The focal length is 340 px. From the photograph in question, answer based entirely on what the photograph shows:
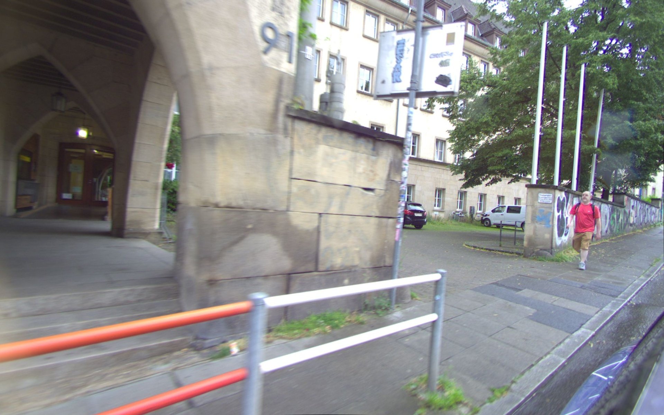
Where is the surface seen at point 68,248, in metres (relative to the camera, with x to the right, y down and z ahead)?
(-3.66, 0.61, 4.85)

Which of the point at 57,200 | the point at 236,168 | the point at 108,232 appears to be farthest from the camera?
the point at 57,200

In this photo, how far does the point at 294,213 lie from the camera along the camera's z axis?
3518mm

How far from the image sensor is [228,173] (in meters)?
3.05

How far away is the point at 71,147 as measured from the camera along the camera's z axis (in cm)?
1429

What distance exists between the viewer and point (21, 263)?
378 cm

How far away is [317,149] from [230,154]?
1.00m

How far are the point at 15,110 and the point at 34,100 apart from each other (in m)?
0.53

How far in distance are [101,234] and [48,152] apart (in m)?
9.67

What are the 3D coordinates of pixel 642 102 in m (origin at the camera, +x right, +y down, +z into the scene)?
(12.46, -3.86, 13.57)

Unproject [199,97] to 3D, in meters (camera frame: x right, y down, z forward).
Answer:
(-1.10, -0.87, 2.94)

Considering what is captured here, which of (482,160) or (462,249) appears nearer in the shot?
(462,249)

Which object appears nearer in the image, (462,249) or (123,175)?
(123,175)

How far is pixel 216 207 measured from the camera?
301 cm

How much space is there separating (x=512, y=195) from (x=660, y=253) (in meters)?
24.7

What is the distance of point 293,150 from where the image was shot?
352cm

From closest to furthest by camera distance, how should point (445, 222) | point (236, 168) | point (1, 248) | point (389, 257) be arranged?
point (236, 168)
point (1, 248)
point (389, 257)
point (445, 222)

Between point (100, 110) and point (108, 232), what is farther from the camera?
point (108, 232)

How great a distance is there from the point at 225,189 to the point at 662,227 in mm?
26404

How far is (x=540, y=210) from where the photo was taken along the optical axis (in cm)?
898

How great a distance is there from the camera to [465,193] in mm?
30267

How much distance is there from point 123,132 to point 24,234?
2393 millimetres

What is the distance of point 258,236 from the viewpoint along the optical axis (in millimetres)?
3254
